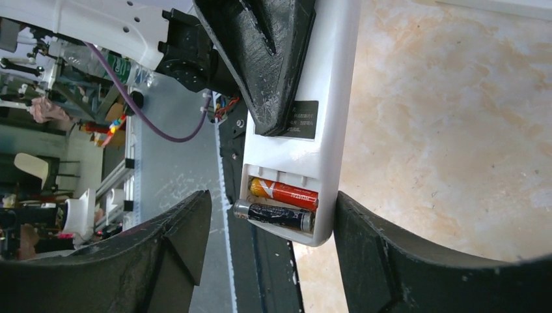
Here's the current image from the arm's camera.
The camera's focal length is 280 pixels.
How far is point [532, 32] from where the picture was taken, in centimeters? 22.1
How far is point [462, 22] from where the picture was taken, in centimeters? 25.7
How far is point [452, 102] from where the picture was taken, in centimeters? 25.3
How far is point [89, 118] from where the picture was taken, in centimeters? 335.1
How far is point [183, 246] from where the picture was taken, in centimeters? 10.5
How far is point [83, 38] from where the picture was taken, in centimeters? 33.1
